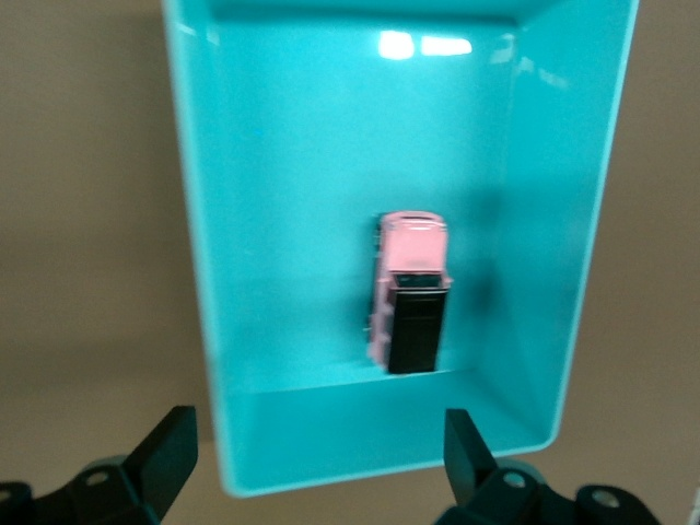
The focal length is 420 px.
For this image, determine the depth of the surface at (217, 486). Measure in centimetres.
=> 38.8cm.
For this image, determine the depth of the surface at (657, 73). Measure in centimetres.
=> 35.1cm.
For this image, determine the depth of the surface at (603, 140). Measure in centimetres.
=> 24.9cm.
